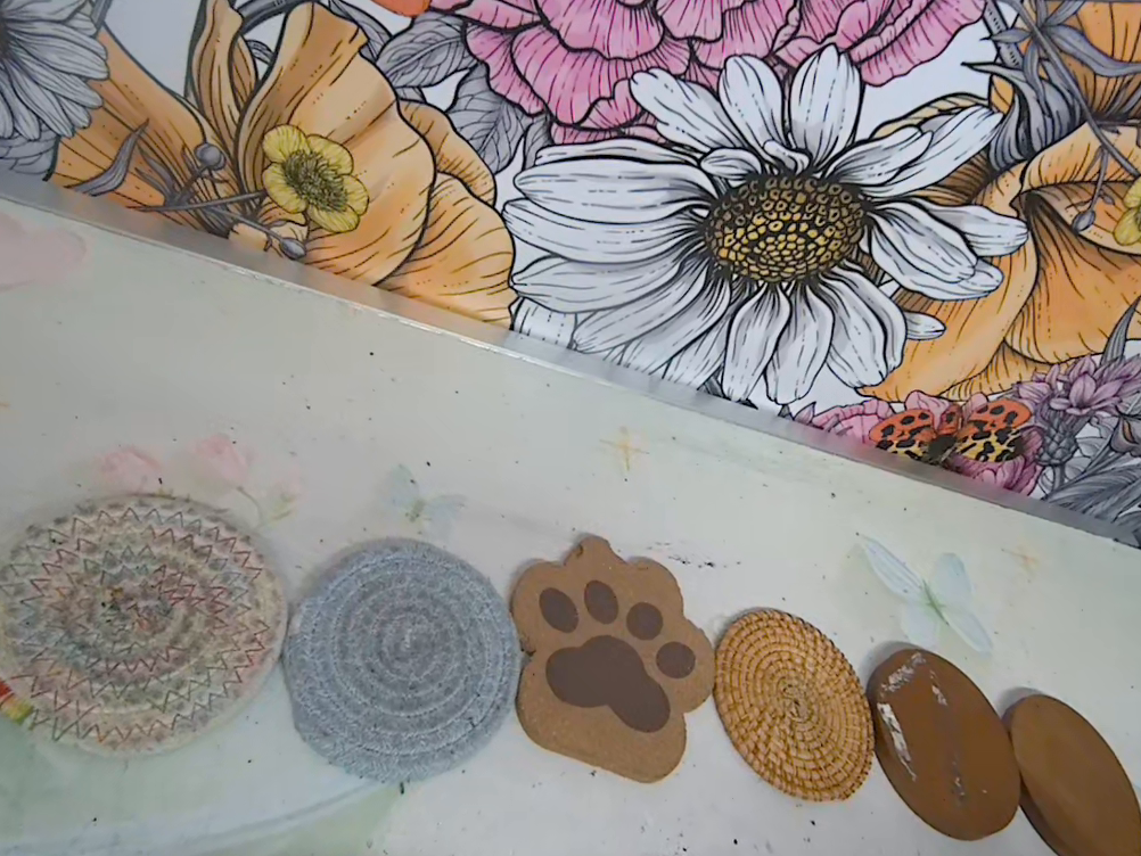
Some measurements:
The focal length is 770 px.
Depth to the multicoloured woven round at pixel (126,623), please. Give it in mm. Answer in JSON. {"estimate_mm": 308}
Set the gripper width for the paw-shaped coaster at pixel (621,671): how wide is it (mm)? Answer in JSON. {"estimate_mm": 111}
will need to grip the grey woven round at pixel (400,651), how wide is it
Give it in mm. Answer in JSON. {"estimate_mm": 101}
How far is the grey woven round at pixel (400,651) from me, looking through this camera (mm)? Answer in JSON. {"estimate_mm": 352}
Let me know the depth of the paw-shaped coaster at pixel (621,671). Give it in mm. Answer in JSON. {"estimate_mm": 399}
